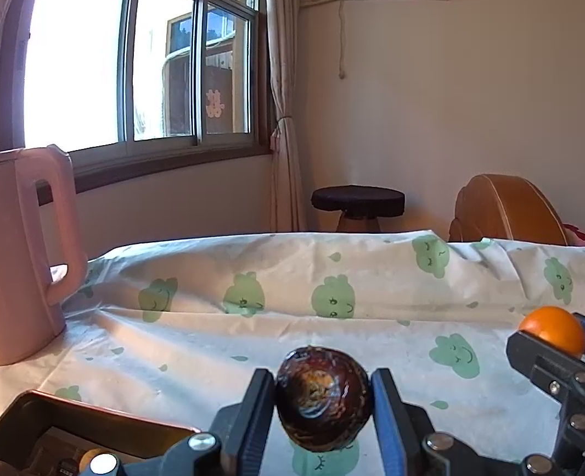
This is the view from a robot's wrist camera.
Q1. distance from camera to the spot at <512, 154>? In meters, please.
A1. I'd estimate 1.975 m.

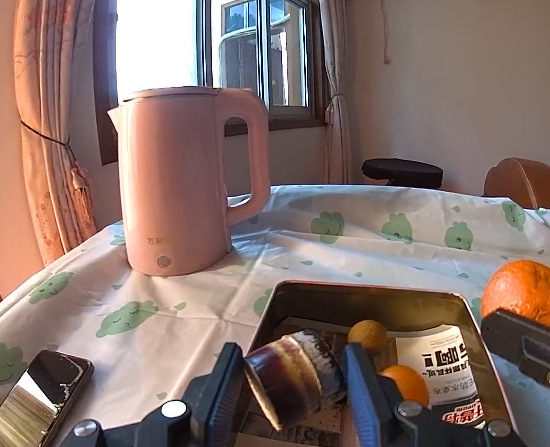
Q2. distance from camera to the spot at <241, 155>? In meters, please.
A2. I'd estimate 1.566 m.

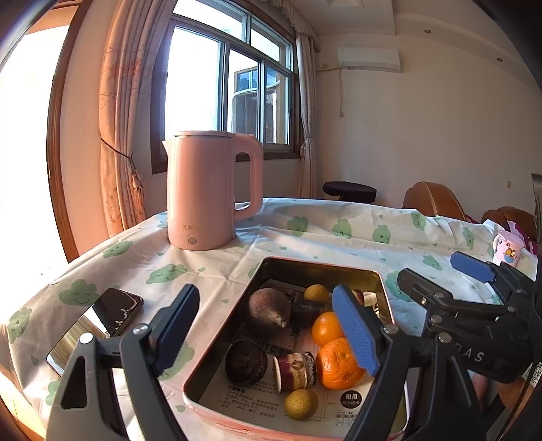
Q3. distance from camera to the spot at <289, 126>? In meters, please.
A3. I'd estimate 2.120 m.

